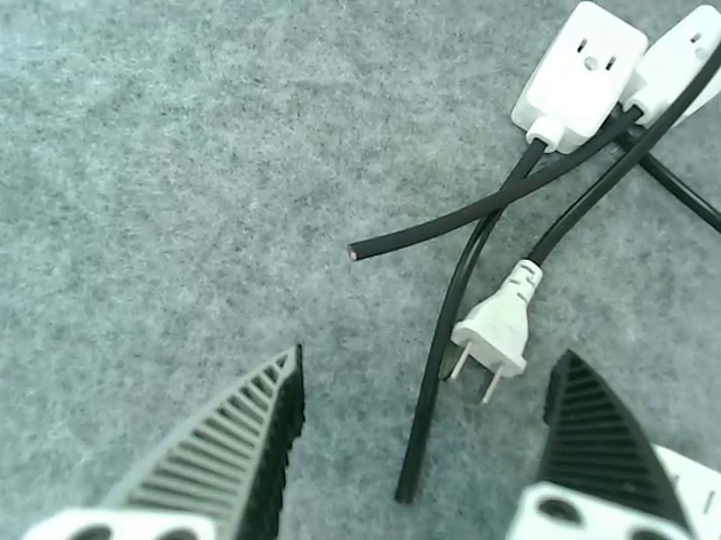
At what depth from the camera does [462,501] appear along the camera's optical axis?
0.148 meters

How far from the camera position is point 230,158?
15.1 cm

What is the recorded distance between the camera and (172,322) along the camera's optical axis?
14.2 centimetres

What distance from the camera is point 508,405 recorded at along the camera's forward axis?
0.501 feet

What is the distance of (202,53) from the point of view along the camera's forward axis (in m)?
0.155

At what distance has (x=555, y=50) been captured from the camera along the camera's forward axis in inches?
6.14

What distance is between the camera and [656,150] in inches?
6.50

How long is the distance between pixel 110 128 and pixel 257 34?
2.07 inches

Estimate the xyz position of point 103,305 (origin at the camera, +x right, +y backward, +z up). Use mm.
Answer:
(-67, -140, -11)

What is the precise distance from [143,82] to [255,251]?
0.060 meters

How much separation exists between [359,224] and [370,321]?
0.029 m

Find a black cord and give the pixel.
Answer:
[432,372]

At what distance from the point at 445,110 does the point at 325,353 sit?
3.36 inches

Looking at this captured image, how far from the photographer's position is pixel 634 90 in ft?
0.537

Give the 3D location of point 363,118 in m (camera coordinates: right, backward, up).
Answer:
(0.004, -0.159, 0.046)
